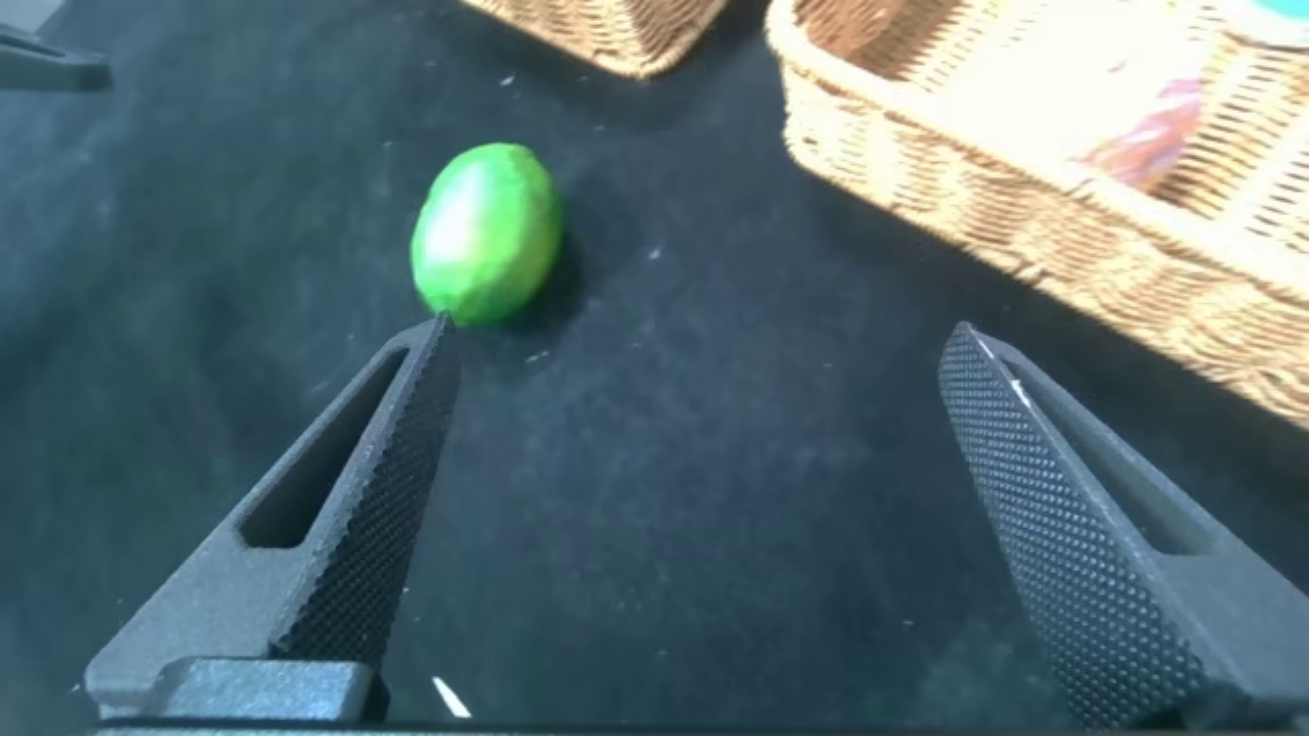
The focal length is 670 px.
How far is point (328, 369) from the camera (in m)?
0.34
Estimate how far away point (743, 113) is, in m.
0.33
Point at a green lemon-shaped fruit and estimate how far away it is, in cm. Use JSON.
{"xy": [487, 232], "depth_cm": 27.7}
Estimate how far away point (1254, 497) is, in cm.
21.0
